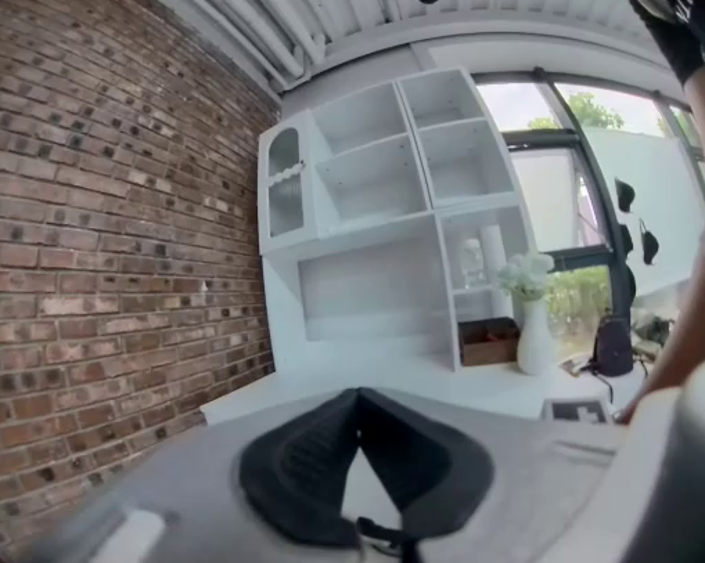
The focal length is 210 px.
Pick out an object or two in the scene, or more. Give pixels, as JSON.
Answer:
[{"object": "window", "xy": [574, 173]}]

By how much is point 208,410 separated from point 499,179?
1.153 metres

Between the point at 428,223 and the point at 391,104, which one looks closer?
the point at 428,223

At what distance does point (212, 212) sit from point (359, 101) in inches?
30.11

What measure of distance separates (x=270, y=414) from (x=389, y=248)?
0.755 m

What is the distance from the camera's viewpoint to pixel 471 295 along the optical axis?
79.3cm

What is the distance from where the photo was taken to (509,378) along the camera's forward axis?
430mm

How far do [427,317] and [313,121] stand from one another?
0.993 metres

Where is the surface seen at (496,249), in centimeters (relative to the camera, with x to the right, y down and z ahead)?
(58.8, -13.2, 75.4)

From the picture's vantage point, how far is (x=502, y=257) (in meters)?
0.743

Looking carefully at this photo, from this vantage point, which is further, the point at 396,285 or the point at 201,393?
the point at 396,285

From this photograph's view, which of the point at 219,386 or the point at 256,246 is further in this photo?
the point at 256,246

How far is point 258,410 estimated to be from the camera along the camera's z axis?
46.8 cm

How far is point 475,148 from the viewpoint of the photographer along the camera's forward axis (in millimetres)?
680

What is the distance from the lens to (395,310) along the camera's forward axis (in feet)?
2.915

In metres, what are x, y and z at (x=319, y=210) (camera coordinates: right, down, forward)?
(-0.121, -0.261, 0.740)

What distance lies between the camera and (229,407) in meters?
0.479

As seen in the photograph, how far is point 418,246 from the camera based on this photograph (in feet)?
2.829
